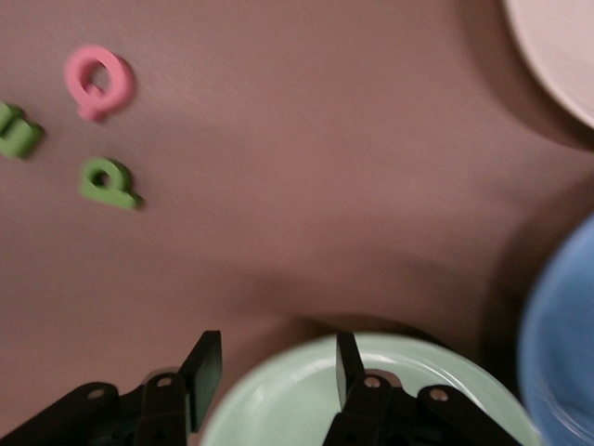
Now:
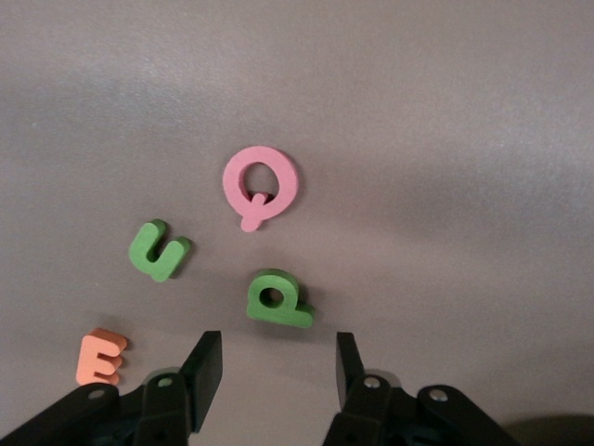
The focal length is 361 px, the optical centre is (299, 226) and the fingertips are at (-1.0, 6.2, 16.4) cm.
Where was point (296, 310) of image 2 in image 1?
[122, 193]
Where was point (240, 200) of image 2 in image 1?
[79, 91]
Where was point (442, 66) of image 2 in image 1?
out of view
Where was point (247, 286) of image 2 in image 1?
[82, 168]
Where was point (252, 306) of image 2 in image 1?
[85, 186]
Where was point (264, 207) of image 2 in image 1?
[99, 99]
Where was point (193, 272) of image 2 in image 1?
[38, 152]
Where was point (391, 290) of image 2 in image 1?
[204, 182]
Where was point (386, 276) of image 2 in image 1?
[199, 169]
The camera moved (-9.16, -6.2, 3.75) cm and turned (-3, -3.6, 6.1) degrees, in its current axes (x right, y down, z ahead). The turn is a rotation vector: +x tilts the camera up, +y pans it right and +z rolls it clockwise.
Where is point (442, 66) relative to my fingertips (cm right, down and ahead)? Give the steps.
Match in image 1: out of view, so can't triangulate
Depth ≈ 14.8 cm
Right of the camera = (x − centre x) × depth / focal length = (442 − 299) × 14.8 / 361 = 5.9 cm
Down from the camera = (y − centre y) × depth / focal length = (66 − 226) × 14.8 / 361 = -6.6 cm
Offset = (right, down, depth) − fingertips = (5.9, -6.6, 14.8) − (-1.0, 6.2, 16.4) = (6.9, -12.8, -1.6) cm
Would closing now pinch that exact spot? no
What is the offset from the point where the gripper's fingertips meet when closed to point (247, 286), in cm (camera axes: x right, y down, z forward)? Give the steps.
Match in image 1: (82, 168)
Lens distortion: small
Corrected for the turn = (82, 168) rotated by (3, 3.6, -6.1) degrees = (104, 173)
Parallax in x = 104 − 247 = -143 px
Pixels from centre = 104 − 299 = -195 px
Depth = (focal length × move right − pixels from centre × move ahead) / parallax = (361 × (-9.16) − (-195) × 3.75) / (-143) = (-3306.76 − (-731.25)) / (-143) = -2575.51 / (-143) = 18.0 cm
Right of the camera = (x − centre x) × depth / focal length = (247 − 299) × 18.0 / 361 = -2.6 cm
Down from the camera = (y − centre y) × depth / focal length = (286 − 226) × 18.0 / 361 = 3.0 cm
Offset = (right, down, depth) − fingertips = (-2.6, 3.0, 18.0) − (-1.0, 6.2, 16.4) = (-1.6, -3.2, 1.6) cm
Would closing now pinch that exact spot? no
